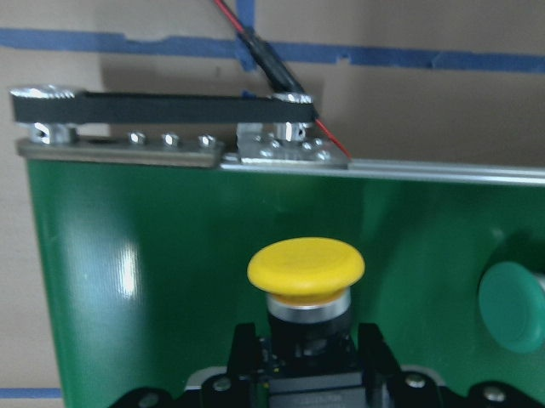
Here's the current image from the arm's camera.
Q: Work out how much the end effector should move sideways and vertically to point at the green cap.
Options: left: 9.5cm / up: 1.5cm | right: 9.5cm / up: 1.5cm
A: right: 9.5cm / up: 1.5cm
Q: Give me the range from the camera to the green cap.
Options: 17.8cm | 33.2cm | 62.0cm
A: 17.8cm
